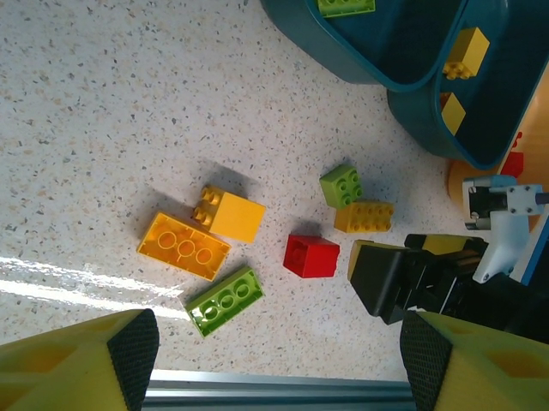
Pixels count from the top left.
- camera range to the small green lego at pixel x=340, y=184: 31 cm
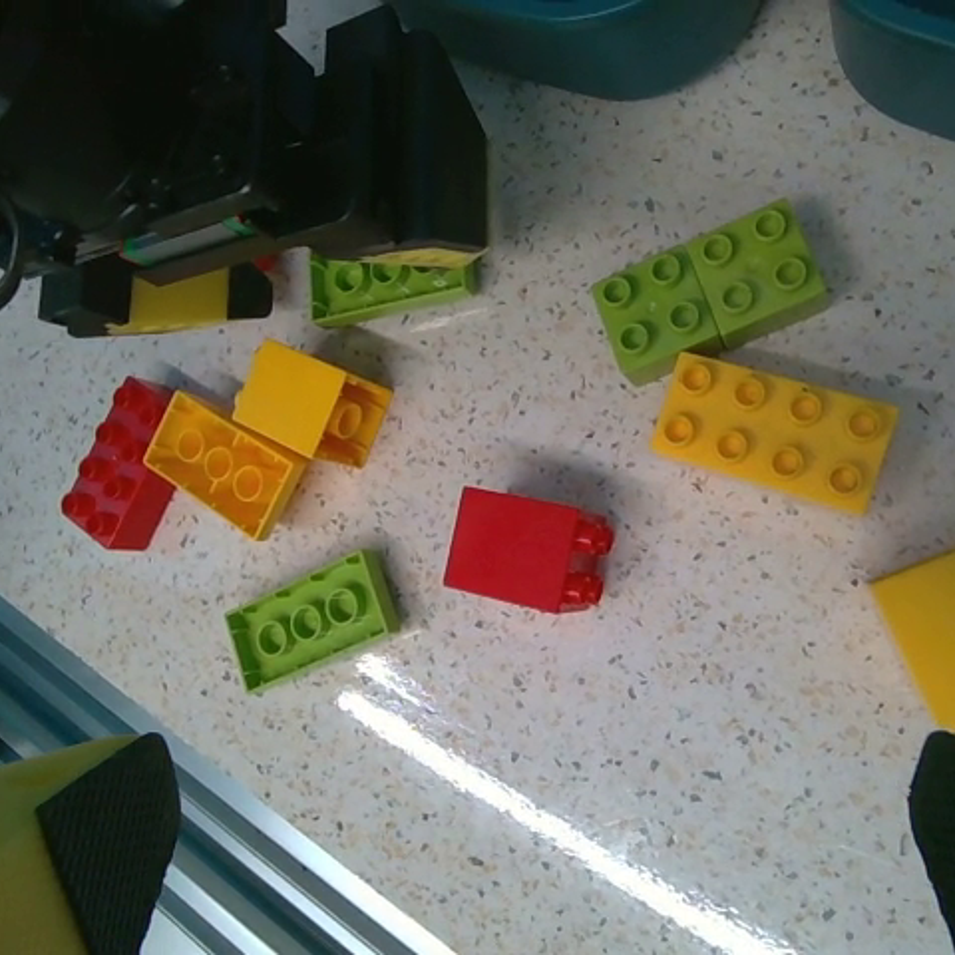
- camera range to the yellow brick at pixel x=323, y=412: 26 cm
